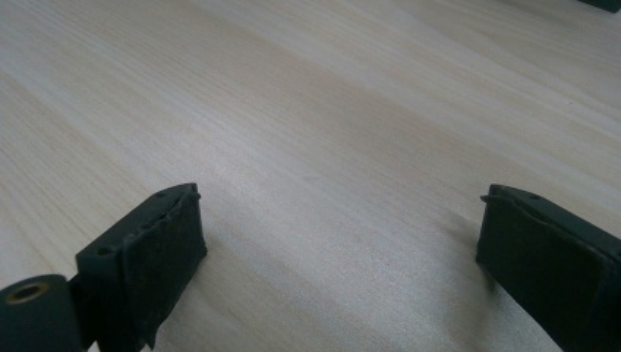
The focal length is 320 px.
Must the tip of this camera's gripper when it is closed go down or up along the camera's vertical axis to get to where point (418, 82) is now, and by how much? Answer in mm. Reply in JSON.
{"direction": "up", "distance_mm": 46}

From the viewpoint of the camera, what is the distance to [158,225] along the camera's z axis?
0.066 m

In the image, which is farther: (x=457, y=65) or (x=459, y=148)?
(x=457, y=65)

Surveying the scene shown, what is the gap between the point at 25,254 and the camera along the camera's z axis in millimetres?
101

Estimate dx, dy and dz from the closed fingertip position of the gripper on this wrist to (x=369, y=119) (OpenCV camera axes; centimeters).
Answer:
(1.5, -2.9, 1.3)

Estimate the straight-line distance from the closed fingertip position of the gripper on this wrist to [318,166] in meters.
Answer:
0.012

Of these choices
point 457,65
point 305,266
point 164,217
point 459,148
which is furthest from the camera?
point 457,65

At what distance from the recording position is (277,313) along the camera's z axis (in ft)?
0.305

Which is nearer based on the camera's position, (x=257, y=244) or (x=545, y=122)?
(x=257, y=244)

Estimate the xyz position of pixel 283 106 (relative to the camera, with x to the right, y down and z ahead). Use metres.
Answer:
(-0.011, -0.028, 0.129)

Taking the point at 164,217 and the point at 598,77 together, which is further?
the point at 598,77

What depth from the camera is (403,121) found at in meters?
0.125

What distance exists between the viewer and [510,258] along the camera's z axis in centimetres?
7.5

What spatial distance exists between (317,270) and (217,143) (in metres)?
0.060

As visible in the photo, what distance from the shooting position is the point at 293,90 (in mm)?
133

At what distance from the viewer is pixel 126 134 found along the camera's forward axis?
0.123m

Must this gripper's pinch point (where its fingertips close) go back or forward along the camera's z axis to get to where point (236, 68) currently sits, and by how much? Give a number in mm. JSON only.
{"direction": "forward", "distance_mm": 26}

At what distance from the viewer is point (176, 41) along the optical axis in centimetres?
14.7

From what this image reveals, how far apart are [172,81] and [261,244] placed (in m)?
0.082

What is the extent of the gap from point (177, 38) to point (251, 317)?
12.7 centimetres

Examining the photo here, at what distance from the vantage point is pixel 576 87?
134mm

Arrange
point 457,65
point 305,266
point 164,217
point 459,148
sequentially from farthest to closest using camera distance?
point 457,65, point 459,148, point 305,266, point 164,217

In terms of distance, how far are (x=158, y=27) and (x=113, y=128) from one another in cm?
6.0

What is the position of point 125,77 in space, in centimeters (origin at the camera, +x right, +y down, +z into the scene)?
(-8.0, -4.3, 13.7)

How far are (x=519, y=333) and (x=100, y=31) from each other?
20.5 centimetres

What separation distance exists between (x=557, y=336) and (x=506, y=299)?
33 mm

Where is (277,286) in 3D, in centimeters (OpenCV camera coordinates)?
(-1.0, 3.4, 9.6)
